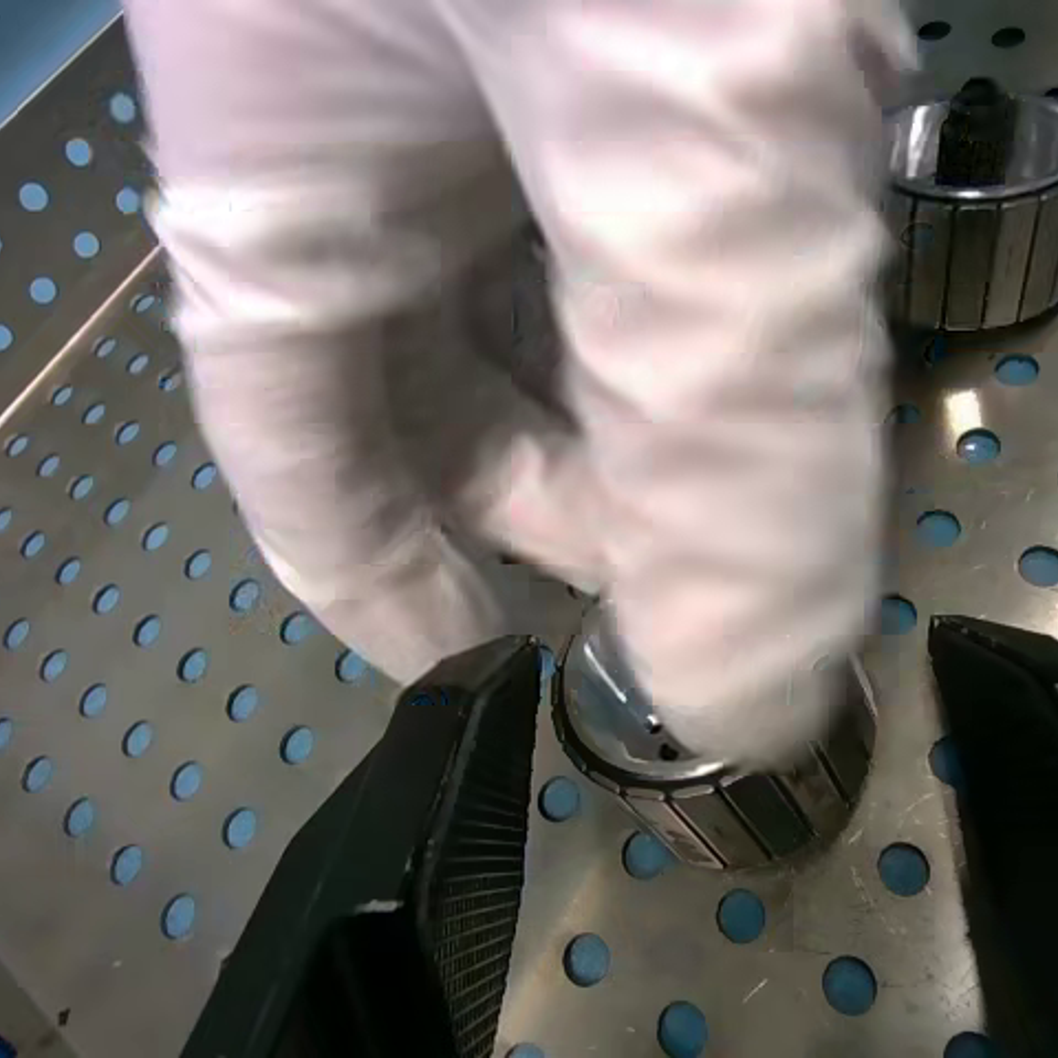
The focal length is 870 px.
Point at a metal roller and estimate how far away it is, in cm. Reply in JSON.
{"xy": [988, 241], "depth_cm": 13.1}
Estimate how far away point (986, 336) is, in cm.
14.6
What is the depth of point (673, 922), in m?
0.11
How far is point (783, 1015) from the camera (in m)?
0.10
